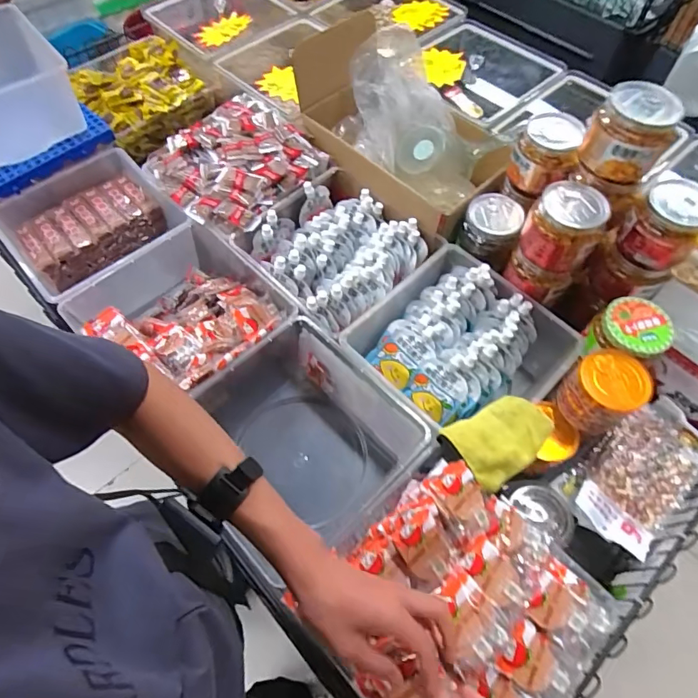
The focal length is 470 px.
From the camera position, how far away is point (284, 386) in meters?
0.840

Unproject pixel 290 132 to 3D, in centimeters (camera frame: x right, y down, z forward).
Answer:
(-11.4, -42.2, 92.0)

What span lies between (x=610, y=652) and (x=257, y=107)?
1.049 meters

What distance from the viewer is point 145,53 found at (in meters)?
1.121

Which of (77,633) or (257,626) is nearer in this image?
(77,633)

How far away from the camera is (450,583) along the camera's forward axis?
1.797ft

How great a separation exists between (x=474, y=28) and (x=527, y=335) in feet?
2.575

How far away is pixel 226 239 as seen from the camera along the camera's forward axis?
33.71 inches

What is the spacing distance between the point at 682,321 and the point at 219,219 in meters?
0.873

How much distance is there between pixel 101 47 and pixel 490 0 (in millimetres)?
1242

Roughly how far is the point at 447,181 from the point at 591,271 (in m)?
0.337

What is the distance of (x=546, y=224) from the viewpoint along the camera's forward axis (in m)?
0.711

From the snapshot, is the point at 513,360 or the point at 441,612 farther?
the point at 513,360

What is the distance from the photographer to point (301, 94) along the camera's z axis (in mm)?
1052

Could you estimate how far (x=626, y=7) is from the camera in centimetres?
140.7

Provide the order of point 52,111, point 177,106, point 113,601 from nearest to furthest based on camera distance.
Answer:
point 113,601, point 52,111, point 177,106

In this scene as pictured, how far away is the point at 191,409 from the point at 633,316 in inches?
25.75

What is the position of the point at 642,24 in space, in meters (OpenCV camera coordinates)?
(0.877, -0.968, 1.406)

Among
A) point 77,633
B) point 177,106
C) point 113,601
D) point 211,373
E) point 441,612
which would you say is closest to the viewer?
point 77,633

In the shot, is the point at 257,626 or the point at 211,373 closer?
the point at 211,373

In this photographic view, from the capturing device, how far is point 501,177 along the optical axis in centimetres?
89.5

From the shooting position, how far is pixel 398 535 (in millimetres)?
556

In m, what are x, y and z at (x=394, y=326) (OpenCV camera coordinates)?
(0.081, -0.039, 0.830)
